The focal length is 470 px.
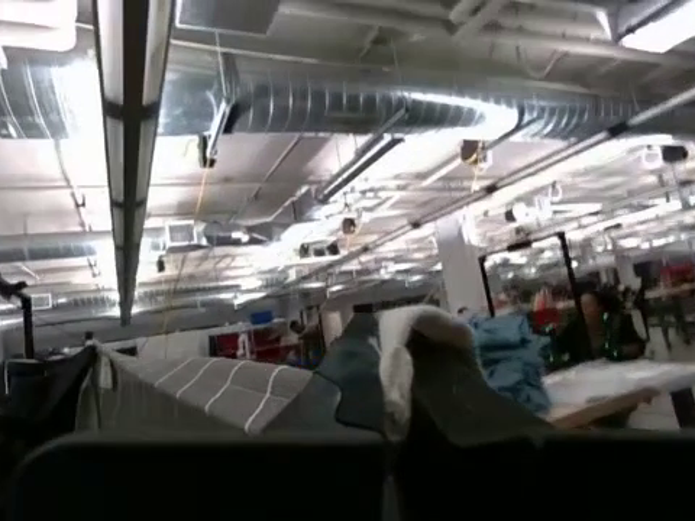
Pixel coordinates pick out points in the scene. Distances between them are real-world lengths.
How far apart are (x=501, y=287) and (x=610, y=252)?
4.401ft

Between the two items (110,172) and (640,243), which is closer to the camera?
(110,172)

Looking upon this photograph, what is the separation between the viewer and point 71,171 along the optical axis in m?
4.12

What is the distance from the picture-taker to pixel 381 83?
337.3 cm

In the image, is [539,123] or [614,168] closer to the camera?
[539,123]

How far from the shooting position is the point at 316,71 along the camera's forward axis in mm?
3169

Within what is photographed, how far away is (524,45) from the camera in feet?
11.77

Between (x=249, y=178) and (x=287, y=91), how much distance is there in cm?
206.8

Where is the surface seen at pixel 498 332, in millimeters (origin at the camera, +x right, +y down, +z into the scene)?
(615, 292, 1935)

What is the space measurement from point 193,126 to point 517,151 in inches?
140.11

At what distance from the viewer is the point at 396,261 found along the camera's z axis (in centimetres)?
609.3

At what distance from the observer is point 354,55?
3.29m

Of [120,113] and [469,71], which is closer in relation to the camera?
[120,113]

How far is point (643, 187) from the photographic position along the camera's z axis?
5520 mm

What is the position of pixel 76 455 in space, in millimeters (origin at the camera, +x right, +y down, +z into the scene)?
(-20, 14, 33)

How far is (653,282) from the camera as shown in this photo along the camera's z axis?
5.38 metres

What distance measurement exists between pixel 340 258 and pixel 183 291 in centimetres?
204.9

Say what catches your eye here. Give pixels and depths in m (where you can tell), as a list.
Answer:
- grey cloth [220,391]
- towel [401,332]: 0.092 m
